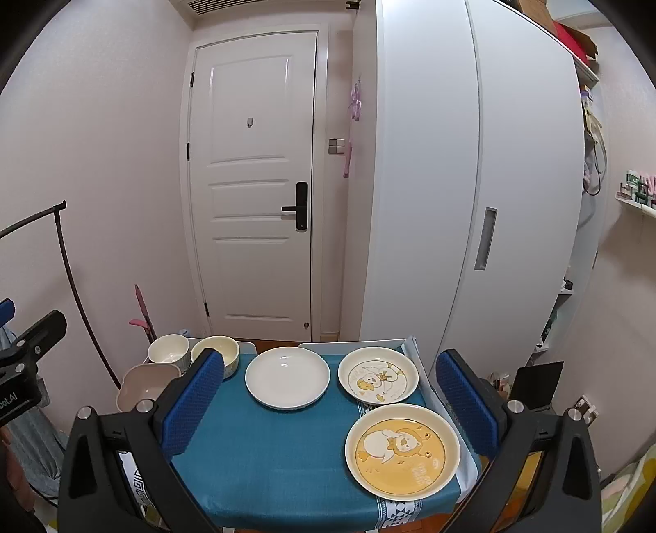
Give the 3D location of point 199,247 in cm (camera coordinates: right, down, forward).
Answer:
(-82.8, -22.1, 147.6)

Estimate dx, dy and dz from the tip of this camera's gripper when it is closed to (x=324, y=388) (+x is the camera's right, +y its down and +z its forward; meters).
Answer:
(-0.007, 0.174, 0.336)

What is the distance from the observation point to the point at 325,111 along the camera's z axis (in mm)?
1155

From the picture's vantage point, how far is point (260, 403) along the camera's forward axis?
447mm

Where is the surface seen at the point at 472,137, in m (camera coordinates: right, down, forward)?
(0.403, -0.397, 0.532)

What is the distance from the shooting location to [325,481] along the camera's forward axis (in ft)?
0.985

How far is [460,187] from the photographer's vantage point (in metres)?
0.596

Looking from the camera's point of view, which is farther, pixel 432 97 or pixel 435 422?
pixel 432 97

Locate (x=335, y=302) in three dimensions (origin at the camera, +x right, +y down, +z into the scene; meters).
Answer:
(0.048, 0.143, 1.657)

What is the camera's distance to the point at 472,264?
691mm

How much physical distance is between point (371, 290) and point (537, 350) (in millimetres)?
1030

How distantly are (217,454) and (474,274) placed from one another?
0.824m

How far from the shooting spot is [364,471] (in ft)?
1.030

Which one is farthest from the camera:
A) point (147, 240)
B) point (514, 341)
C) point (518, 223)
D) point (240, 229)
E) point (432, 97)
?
point (240, 229)

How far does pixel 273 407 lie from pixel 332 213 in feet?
3.832

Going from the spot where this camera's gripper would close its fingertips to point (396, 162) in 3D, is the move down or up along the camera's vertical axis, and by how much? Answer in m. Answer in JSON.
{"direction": "up", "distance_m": 0.338}

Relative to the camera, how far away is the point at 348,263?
1162 mm

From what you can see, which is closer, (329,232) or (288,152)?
(288,152)

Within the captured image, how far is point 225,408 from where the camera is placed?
42.3 centimetres

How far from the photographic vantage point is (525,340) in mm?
838

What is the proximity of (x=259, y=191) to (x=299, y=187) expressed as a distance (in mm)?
231

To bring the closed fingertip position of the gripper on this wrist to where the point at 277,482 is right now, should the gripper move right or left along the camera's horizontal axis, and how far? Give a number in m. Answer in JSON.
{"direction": "left", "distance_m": 0.080}

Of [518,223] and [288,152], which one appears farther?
[288,152]

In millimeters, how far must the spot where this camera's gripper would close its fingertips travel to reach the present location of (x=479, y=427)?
84

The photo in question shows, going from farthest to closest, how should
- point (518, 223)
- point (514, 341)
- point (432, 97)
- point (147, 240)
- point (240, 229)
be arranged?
1. point (240, 229)
2. point (147, 240)
3. point (514, 341)
4. point (518, 223)
5. point (432, 97)

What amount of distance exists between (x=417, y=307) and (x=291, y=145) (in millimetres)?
1076

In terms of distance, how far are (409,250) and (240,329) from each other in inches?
56.83
